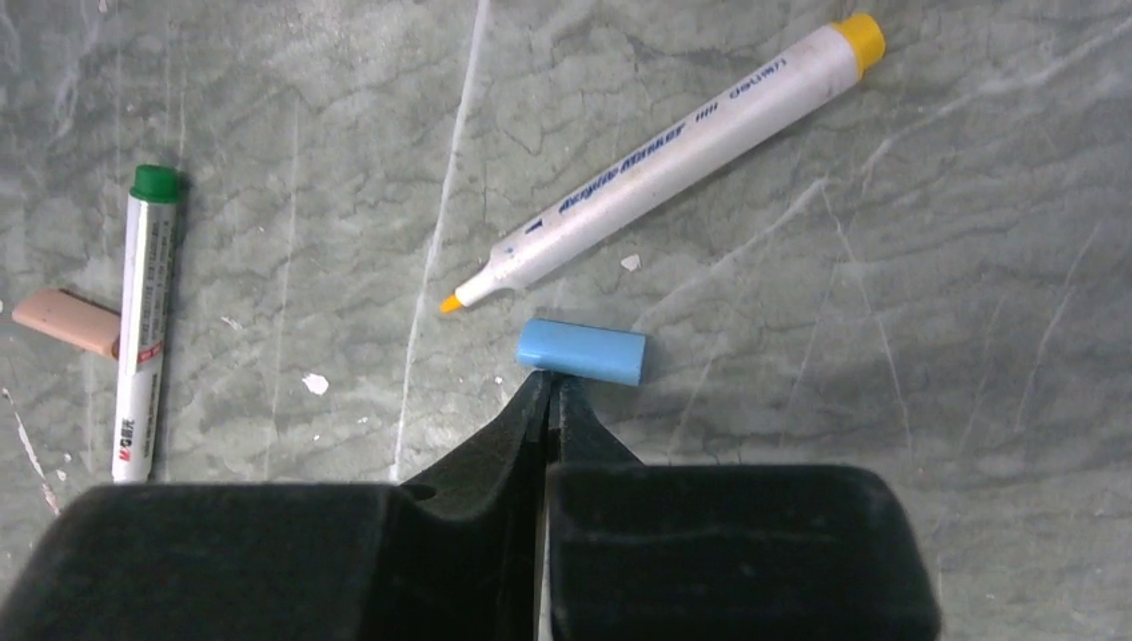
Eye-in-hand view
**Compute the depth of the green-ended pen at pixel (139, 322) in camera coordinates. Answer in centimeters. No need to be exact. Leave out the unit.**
16

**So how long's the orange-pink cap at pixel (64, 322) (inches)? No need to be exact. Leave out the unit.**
1

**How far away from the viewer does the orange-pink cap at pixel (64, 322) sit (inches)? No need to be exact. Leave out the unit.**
7

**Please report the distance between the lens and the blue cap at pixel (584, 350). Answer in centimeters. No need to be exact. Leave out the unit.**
14

